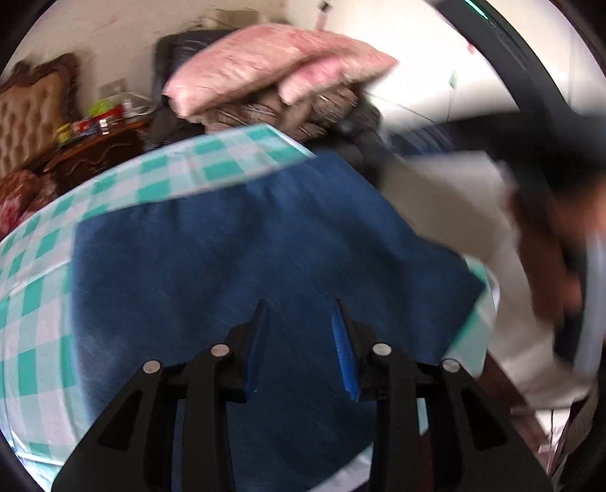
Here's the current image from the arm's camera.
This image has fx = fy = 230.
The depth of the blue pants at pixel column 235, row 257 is 0.173 m.
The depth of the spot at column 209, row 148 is 0.395 m.
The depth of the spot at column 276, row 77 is 0.588 m.
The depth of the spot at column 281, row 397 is 0.108 m.
